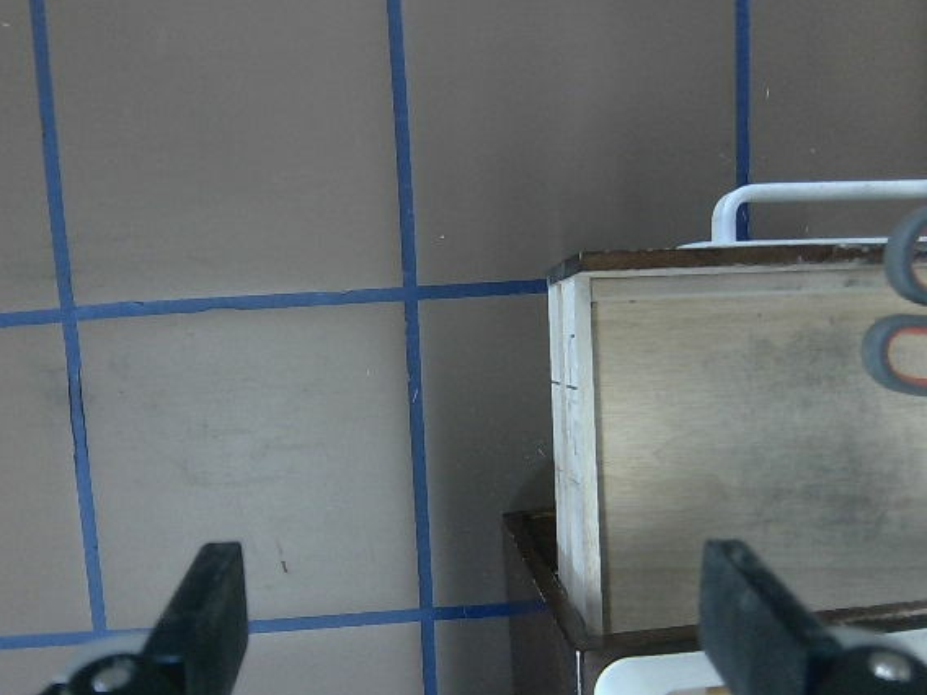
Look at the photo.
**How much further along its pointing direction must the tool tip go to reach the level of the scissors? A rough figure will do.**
0.23 m.

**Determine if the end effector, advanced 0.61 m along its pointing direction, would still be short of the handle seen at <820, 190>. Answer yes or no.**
No.

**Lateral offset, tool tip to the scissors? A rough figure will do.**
0.22 m right.

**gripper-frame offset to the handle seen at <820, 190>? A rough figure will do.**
0.19 m right, then 0.08 m up, then 0.26 m forward.

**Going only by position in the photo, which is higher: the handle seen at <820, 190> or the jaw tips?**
The handle seen at <820, 190>.

